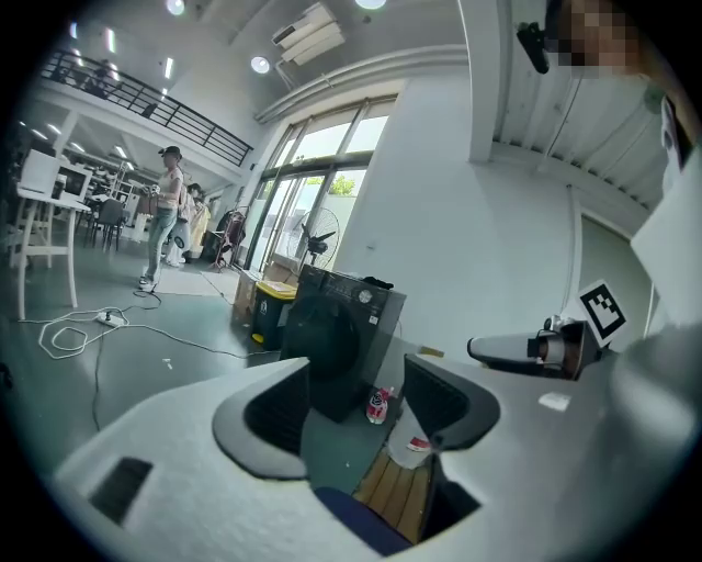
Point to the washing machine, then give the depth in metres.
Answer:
(340, 329), 0.845 metres

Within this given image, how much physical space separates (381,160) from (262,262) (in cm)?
285.2

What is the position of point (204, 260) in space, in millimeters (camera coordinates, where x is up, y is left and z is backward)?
(412, 3627, -3176)

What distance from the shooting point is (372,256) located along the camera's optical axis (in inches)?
67.65

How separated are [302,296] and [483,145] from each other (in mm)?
2049

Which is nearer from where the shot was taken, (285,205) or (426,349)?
(426,349)

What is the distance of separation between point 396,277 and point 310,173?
9.087 feet

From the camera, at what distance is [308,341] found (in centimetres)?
91.4

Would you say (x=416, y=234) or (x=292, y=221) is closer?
(x=416, y=234)

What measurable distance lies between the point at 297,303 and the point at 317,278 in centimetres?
20.9

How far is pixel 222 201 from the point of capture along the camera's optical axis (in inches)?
160.51

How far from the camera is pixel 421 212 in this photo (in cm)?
152.9

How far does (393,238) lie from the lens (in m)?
1.640

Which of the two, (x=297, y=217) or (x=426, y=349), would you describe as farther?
(x=297, y=217)

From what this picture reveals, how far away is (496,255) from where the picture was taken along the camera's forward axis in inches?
45.82

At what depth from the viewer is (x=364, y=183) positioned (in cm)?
190.2

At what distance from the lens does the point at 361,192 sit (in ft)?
6.248

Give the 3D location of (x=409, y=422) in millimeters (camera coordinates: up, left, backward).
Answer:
(-826, -312, -743)
